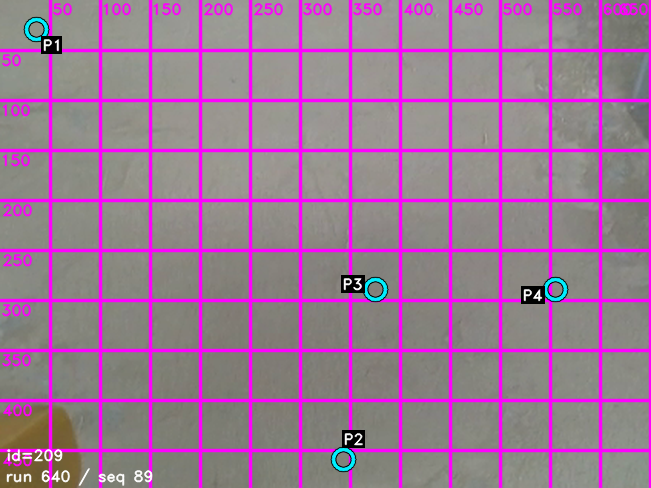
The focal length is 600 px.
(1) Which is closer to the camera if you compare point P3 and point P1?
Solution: Point P3 is closer to the camera.
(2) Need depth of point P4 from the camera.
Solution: It's 10 in away.
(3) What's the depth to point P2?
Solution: Maybe 9 in.
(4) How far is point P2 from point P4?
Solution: roughly 4 in
